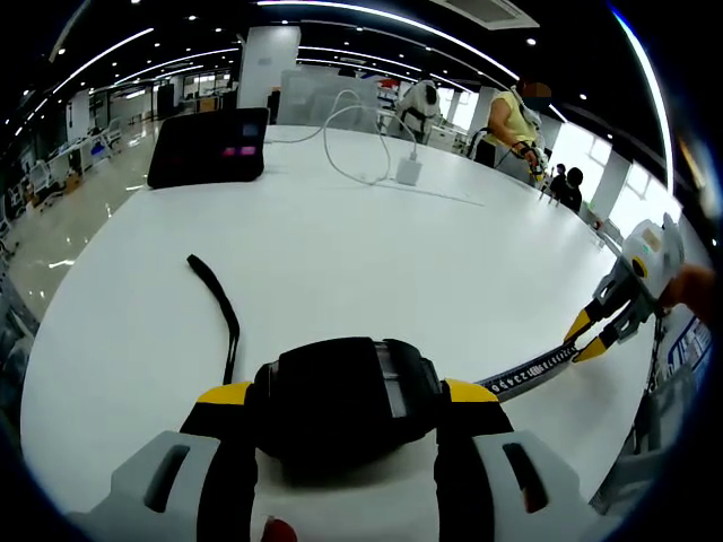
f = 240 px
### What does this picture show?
A gripper holds a black tape measure over a white table while another gripper on the right pulls out its tape, with people and office furniture in the background.

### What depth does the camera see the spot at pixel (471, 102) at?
Roughly 4.430 m

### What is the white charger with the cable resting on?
The white charger is on the white table.

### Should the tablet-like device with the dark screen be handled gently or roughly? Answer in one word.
Gently

